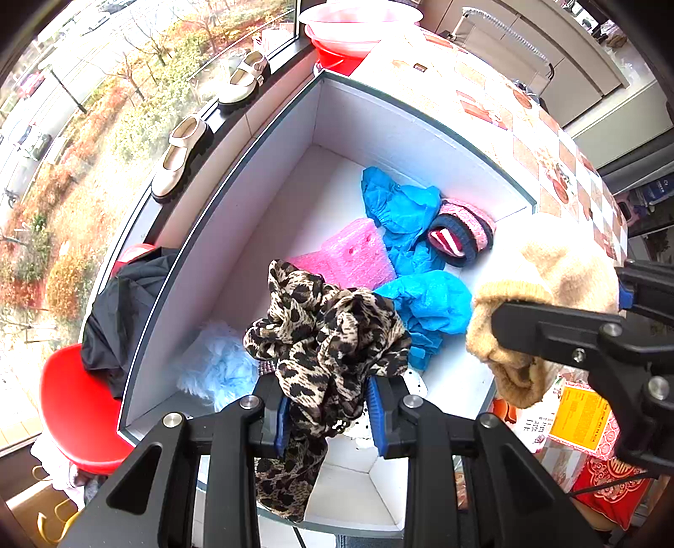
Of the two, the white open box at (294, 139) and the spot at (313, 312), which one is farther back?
I'd go with the white open box at (294, 139).
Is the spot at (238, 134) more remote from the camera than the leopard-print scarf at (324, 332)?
yep
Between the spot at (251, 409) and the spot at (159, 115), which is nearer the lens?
The spot at (251, 409) is nearer the lens.
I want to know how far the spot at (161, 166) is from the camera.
About 51.2 cm.
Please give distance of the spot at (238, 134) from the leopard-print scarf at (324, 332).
My estimate is 86.5 cm.
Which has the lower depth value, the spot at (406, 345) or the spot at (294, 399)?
Going with the spot at (294, 399).
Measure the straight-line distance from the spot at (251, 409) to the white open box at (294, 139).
Somewhere around 19.1 cm.
